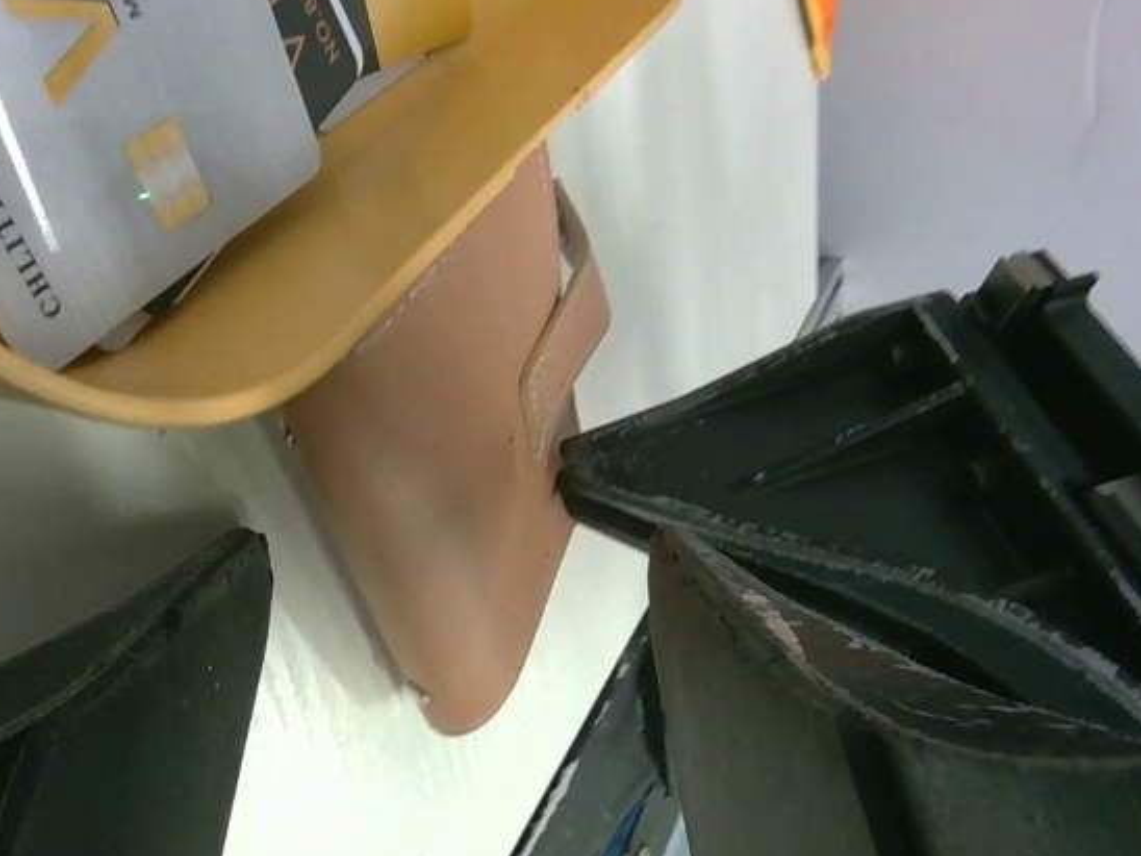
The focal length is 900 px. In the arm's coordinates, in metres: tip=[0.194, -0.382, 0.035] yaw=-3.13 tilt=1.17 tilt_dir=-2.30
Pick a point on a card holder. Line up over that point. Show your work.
Card holder: pixel (427, 428)
Where the gripper would land: (420, 543)
Offset right in the image ≈ -0.003 m
Offset up in the image ≈ 0.020 m
Image right, in the arm's axes = (cos(yaw), sin(yaw)) = (cos(-3.13), sin(-3.13)) = (-1.000, -0.012)
Image up, in the arm's axes = (-sin(yaw), cos(yaw)) = (0.012, -1.000)
Move = offset right × image right + offset up × image up = -0.003 × (-1.000, -0.012) + 0.020 × (0.012, -1.000) = (0.003, -0.020) m
Goal = tip + move = (0.194, -0.382) + (0.003, -0.020) = (0.197, -0.402) m
Length of the move = √(0.003² + (-0.020)²) = 0.02022 m
Lined up before moving (within 0.02 m)? 0.02022 ≥ 0.02, so no
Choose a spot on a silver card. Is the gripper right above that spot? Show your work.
Silver card: pixel (61, 63)
Where the gripper would land: (420, 543)
Offset right in the image ≈ -0.062 m
Offset up in the image ≈ 0.064 m
Image right, in the arm's axes = (cos(yaw), sin(yaw)) = (cos(-3.13), sin(-3.13)) = (-1.000, -0.012)
Image up, in the arm's axes = (-sin(yaw), cos(yaw)) = (0.012, -1.000)
Move = offset right × image right + offset up × image up = -0.062 × (-1.000, -0.012) + 0.064 × (0.012, -1.000) = (0.063, -0.063) m
Goal = tip + move = (0.194, -0.382) + (0.063, -0.063) = (0.257, -0.445) m
Length of the move = √(0.063² + (-0.063)²) = 0.089 m
Lined up (within 0.02 m)? 0.089 ≥ 0.02, so no
